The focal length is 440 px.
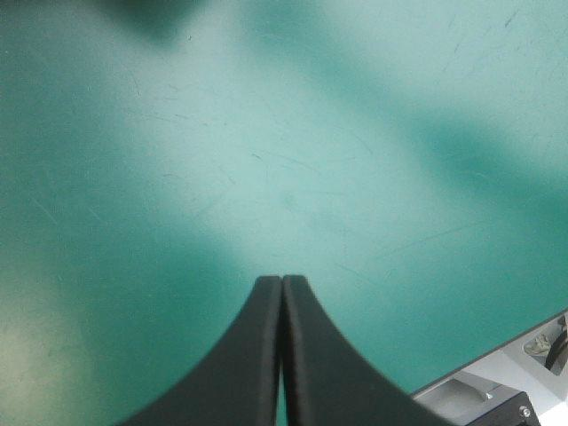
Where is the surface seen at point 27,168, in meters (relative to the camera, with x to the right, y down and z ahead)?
(-0.161, -0.015, 0.283)

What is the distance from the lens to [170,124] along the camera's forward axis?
299mm

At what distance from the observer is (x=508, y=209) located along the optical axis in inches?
13.24

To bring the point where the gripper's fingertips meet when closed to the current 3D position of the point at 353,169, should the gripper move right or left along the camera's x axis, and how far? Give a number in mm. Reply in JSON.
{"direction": "right", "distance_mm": 52}

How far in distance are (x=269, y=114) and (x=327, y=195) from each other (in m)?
0.072

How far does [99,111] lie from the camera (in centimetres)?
29.3

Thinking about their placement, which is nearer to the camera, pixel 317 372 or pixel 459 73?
pixel 317 372

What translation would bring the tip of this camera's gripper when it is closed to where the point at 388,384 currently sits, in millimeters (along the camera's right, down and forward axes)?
(15, -1, -50)

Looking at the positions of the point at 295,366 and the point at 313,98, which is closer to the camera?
the point at 295,366

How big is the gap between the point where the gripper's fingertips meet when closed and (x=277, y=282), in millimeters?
13

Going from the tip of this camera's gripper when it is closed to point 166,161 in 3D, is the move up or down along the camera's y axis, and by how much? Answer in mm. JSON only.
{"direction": "up", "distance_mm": 52}

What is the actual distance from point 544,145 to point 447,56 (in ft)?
0.341

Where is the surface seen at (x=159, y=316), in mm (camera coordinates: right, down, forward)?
(-79, 82, 287)

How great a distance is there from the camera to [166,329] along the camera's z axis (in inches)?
11.28

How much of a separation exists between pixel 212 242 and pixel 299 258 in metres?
0.061

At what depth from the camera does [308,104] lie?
1.044ft

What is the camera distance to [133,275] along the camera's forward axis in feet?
0.940

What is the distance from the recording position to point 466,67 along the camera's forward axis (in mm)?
343

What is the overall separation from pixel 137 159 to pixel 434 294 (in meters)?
0.230

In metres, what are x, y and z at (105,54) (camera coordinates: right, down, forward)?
(-0.117, -0.091, 0.296)

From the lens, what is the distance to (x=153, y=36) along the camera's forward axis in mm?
303

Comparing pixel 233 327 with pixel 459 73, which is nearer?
pixel 233 327

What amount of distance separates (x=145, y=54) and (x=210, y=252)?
0.465 feet

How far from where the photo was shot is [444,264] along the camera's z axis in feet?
1.060

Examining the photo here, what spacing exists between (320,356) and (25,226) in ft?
0.860
